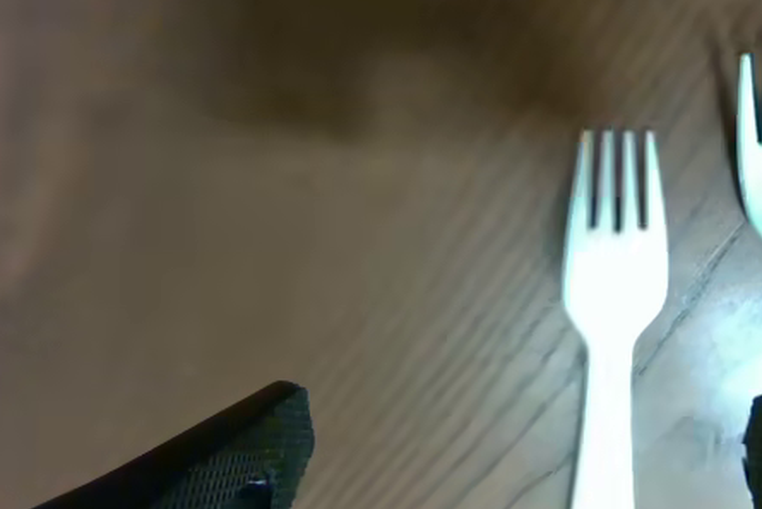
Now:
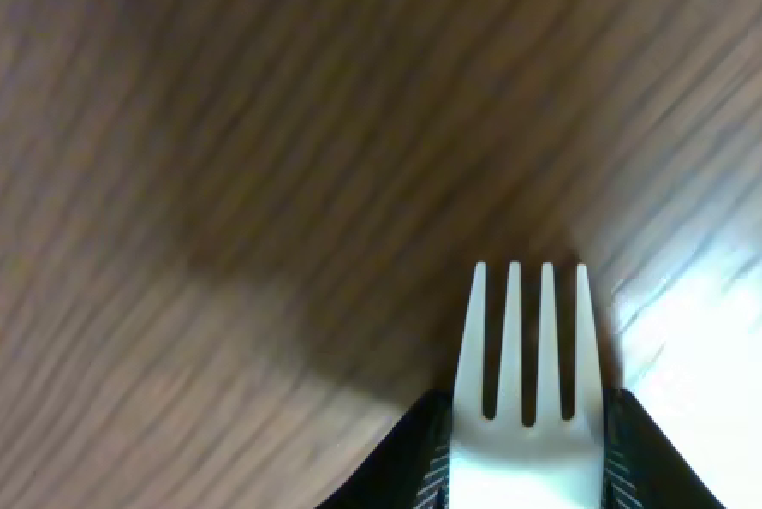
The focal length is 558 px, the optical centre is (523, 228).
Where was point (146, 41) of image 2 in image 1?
[327, 61]
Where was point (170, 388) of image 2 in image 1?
[338, 276]
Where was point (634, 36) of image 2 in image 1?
[596, 25]
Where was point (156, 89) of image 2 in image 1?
[333, 87]
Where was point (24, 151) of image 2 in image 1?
[261, 131]
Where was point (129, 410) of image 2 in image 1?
[313, 294]
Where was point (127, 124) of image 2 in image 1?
[317, 109]
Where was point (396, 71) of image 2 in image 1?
[464, 61]
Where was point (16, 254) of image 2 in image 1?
[253, 195]
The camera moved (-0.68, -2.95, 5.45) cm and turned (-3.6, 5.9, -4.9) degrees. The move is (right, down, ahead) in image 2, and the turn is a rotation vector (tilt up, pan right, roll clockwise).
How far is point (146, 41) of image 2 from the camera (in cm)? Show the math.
In image 1: (327, 61)
Lens distortion: small
With the camera's turn undone = (327, 61) rotated by (3.6, -5.9, 4.9) degrees = (272, -6)
Parallax in x = 272 - 146 = 126 px
Pixels from centre = 272 - 523 = -251 px
Depth = (focal length × move right - pixels from centre × move ahead) / parallax = (558 × (-0.68) - (-251) × 5.45) / 126 = (-379.44 - (-1367.95)) / 126 = 988.51 / 126 = 7.8 cm
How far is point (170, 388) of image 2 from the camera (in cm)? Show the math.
In image 1: (338, 276)
Lens distortion: small
With the camera's turn undone = (338, 276) rotated by (3.6, -5.9, 4.9) degrees = (270, 223)
Parallax in y = 223 - 388 = -165 px
Pixels from centre = 223 - 228 = -5 px
Depth = (focal length × move down - pixels from centre × move ahead) / parallax = (558 × (-2.95) - (-5) × 5.45) / (-165) = (-1646.1 - (-27.25)) / (-165) = -1618.85 / (-165) = 9.8 cm
